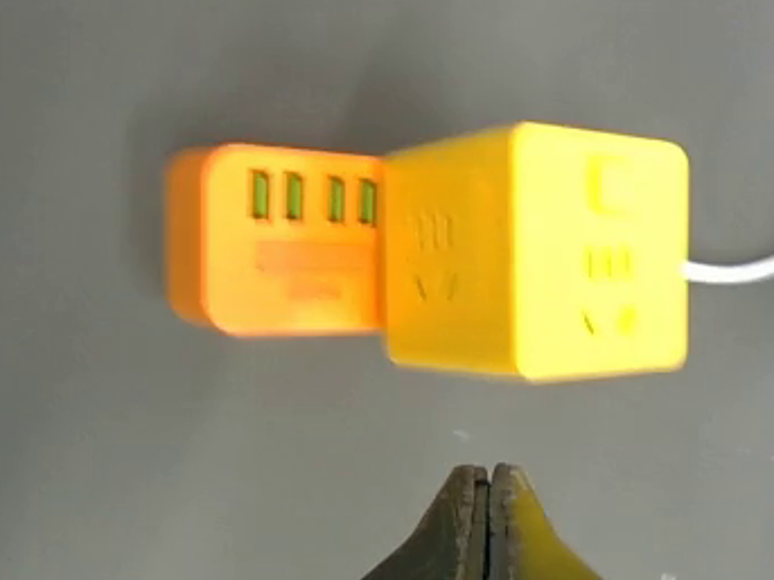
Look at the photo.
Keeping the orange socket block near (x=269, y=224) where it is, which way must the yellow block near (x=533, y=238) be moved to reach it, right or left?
Left.
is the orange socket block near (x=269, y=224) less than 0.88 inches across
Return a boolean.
False
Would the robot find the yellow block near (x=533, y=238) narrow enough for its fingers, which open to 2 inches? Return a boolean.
False
